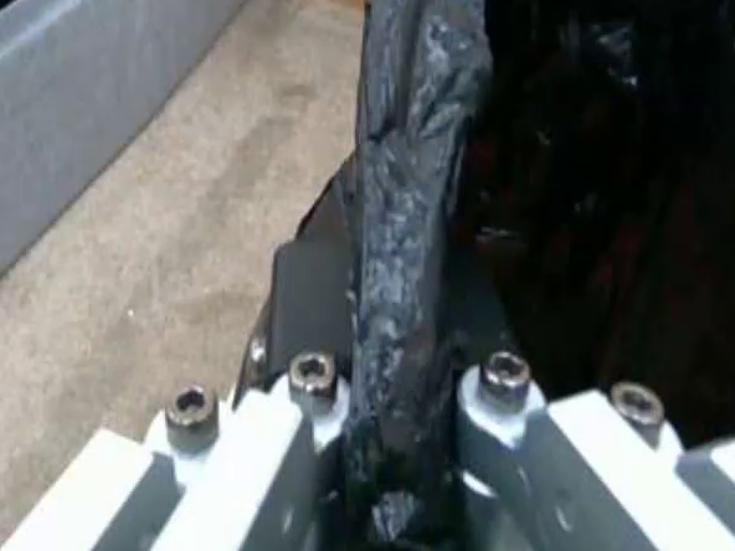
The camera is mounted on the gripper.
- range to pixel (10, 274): 24.1 in
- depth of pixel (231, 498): 3.0 in
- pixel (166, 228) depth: 26.7 in
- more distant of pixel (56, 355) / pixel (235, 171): Pixel (235, 171)
